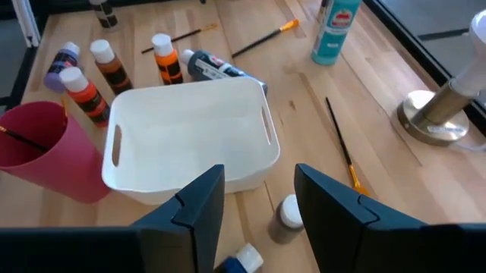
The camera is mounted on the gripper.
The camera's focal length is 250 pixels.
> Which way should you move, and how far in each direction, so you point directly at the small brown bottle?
right by 0.030 m and down by 0.091 m
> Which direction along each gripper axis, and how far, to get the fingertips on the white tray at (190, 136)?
left by 0.090 m, down by 0.081 m and forward by 0.256 m
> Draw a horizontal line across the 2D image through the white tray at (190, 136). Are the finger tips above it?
no
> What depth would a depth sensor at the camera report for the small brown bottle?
0.221 m
